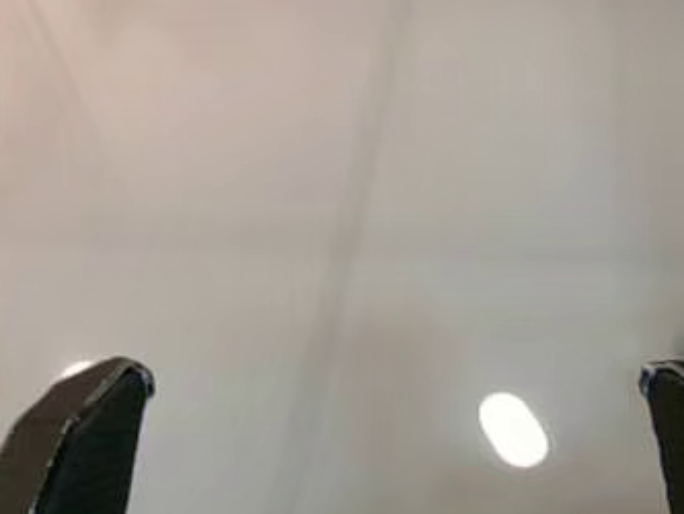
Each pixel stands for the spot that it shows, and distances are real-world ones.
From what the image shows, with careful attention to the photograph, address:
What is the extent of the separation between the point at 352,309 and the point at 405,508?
21.5 cm

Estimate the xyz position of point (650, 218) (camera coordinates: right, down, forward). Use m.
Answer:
(0.330, -0.039, 0.898)

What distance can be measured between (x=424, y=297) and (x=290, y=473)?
0.753ft

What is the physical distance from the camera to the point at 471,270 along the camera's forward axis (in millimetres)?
901

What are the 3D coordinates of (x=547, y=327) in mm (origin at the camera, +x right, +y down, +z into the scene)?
(210, 73, 850)

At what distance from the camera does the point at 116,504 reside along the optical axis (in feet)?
0.30

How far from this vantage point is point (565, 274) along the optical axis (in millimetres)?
877

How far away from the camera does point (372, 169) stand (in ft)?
3.29

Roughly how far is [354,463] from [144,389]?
0.74 metres

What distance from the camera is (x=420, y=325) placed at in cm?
87.7

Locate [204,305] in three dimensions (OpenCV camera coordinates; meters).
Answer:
(-0.148, 0.054, 0.924)

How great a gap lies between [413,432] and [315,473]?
0.347 ft

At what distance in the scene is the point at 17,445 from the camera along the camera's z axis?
0.08 metres

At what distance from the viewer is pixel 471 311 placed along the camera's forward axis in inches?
34.45

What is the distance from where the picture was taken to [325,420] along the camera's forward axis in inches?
33.31

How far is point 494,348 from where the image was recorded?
850 mm
